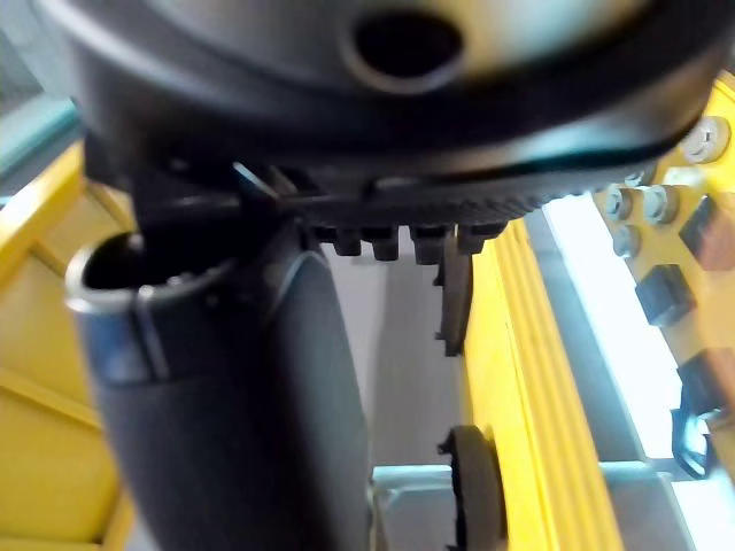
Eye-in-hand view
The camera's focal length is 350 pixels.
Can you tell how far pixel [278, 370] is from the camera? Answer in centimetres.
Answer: Roughly 5.1cm
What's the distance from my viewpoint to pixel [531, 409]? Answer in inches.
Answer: Roughly 10.8in
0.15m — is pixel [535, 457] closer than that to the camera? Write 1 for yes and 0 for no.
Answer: 0
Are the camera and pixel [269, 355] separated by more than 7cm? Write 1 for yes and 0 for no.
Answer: 0
